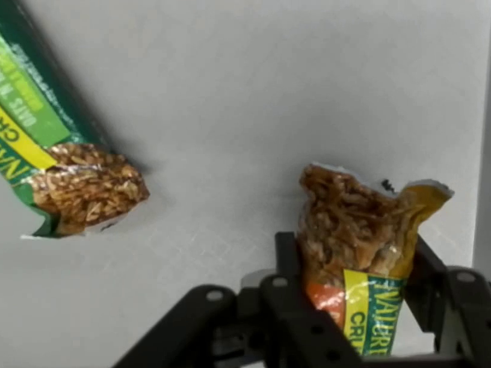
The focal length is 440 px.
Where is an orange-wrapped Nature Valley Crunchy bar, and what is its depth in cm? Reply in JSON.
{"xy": [360, 220], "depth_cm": 14.3}
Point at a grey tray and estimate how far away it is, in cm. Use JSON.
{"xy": [237, 89], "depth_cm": 18.8}
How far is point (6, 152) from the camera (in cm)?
17.2
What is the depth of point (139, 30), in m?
0.180
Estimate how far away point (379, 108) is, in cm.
19.1
